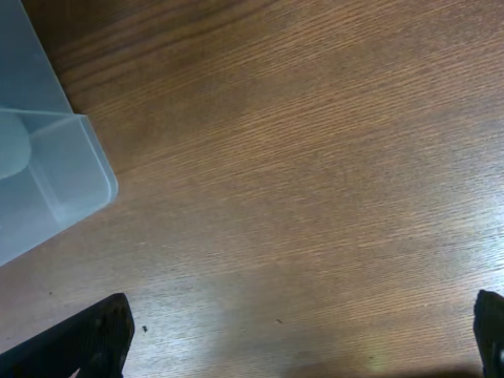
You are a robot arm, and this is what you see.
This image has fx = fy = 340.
Q1. I need to center on the container at pixel (38, 174). Shift left or right? Reply in plain English.
A1. The container at pixel (38, 174)? left.

Q2. What is the projected distance from the fingertips to the container at pixel (38, 174) along the approach direction? Reply in plain English.
A2. About 19.9 cm, forward only.

